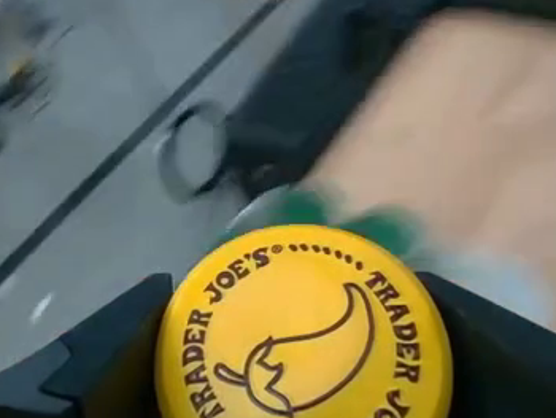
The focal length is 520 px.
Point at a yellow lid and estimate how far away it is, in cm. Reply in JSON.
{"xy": [304, 350], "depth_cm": 7.8}
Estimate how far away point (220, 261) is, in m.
0.089
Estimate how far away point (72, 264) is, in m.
1.628
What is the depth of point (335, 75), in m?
0.604
